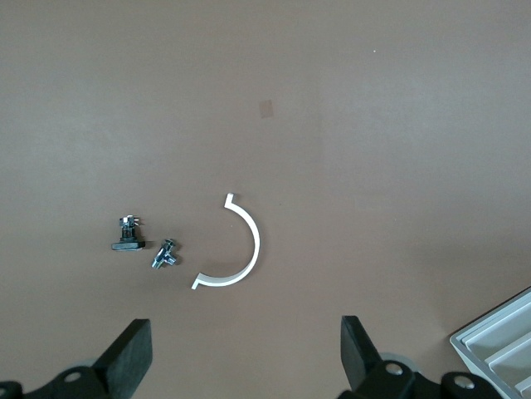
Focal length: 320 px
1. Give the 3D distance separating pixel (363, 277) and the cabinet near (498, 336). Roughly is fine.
Around 27 cm
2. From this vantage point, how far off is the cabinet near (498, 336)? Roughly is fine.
Around 59 cm
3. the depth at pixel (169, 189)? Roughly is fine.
Around 61 cm
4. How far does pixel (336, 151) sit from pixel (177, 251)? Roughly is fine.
Around 35 cm
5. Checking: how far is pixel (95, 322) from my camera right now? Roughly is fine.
Around 64 cm
